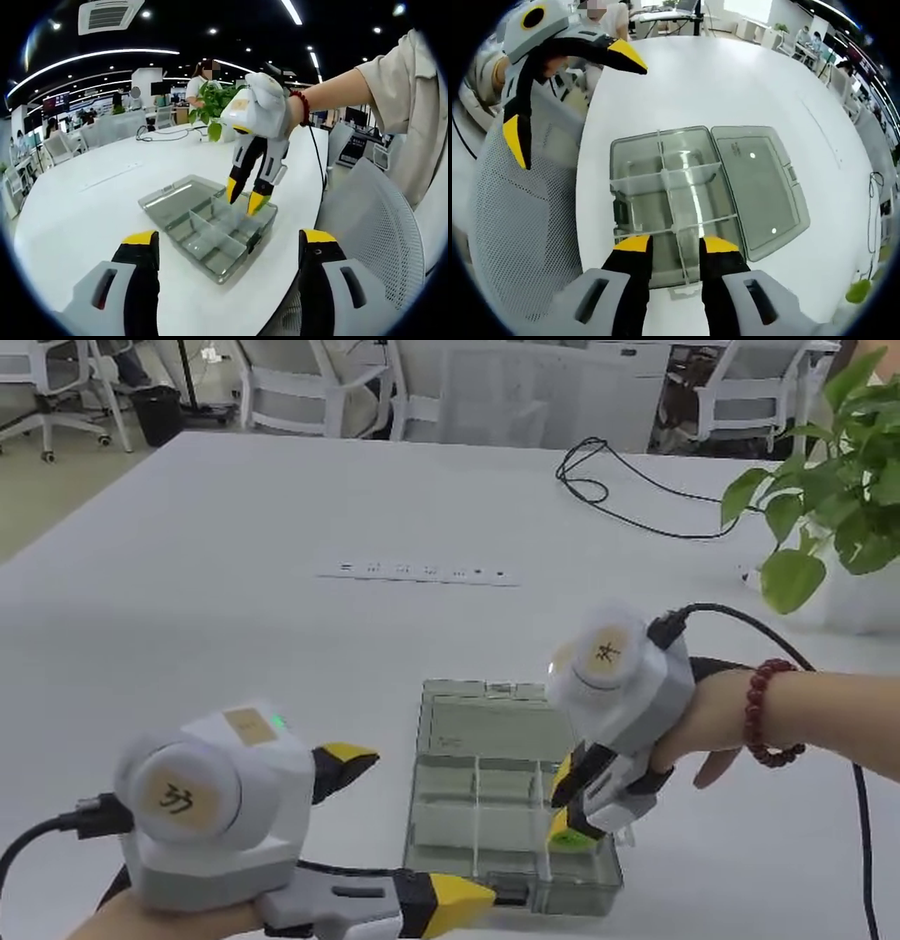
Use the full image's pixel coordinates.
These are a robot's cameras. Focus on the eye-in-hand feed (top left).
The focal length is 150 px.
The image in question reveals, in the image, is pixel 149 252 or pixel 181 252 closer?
pixel 149 252

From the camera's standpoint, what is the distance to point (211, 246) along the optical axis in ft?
0.715

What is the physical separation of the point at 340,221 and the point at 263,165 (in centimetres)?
18.5

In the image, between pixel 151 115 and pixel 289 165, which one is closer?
pixel 289 165

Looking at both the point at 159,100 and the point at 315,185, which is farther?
the point at 159,100

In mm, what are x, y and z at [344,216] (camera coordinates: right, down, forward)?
(212, 89, 194)

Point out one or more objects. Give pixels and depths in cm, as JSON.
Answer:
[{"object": "box", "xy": [210, 263], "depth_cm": 18.7}]

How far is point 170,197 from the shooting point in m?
0.292

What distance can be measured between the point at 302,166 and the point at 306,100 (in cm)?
38.2

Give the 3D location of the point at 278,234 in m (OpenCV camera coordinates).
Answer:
(0.095, 0.123, 0.240)

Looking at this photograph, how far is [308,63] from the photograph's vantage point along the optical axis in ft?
11.981

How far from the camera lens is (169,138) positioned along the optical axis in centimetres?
82.5

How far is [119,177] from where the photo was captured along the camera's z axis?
40.1cm

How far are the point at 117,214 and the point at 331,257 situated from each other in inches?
14.77

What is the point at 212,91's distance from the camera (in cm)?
66.7

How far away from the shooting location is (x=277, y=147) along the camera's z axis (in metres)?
0.189

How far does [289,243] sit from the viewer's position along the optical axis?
0.217m

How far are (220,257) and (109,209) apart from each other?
0.936 ft
